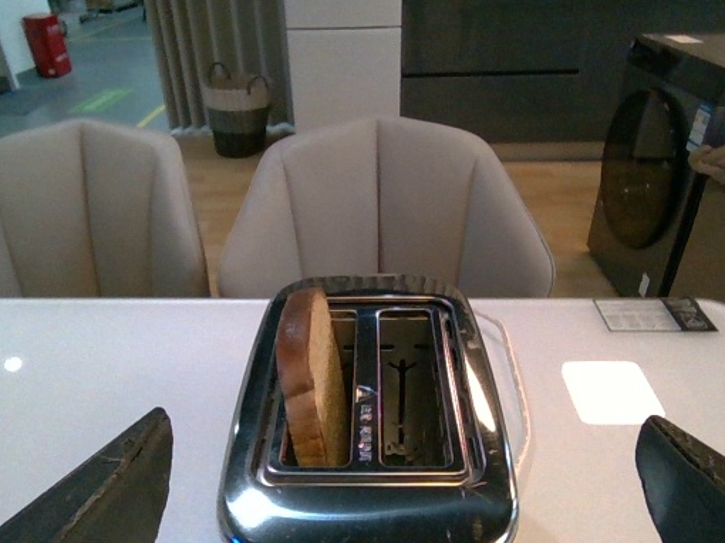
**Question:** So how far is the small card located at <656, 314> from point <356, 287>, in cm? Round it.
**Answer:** 49 centimeters

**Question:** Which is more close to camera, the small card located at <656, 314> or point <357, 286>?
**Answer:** point <357, 286>

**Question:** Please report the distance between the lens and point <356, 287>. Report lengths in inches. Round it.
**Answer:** 17 inches

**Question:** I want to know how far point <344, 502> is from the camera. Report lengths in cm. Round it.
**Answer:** 26 centimeters

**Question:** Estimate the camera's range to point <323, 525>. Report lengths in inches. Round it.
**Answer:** 10 inches

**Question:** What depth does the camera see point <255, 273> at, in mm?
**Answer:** 841 millimeters

